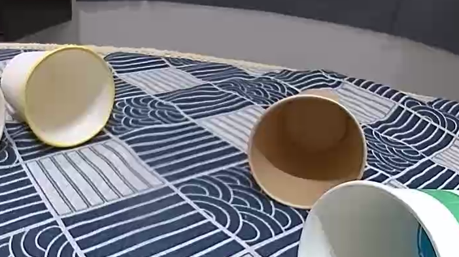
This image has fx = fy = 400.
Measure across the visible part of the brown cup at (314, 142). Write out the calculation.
Physical size ~ 7.1 cm
Edges: (253, 178), (355, 118)
Size in the image = sqrt((355 - 253)**2 + (178 - 118)**2) = 118 px
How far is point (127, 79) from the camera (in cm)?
41.8
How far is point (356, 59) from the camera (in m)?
1.003
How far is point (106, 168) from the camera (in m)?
0.257
